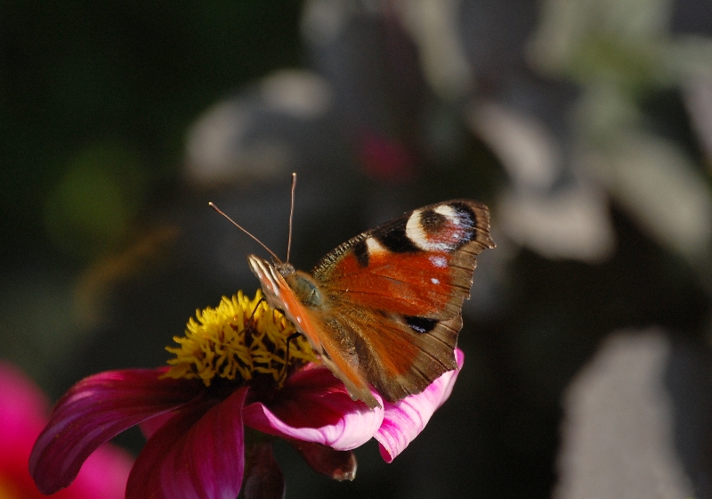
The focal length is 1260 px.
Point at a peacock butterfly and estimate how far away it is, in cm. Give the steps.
Pixel: (387, 298)
Opposite edges: (310, 341), (489, 237)
Size in the image = sqrt((489 - 310)**2 + (341 - 237)**2) = 207 px
Physical size ~ 3.1 cm
Distance from the camera = focal length * physical size / size in the image = 1260 * 3.1 / 207 = 18.9 cm
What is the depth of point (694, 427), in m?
0.232
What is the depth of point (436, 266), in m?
0.190
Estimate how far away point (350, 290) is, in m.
0.193
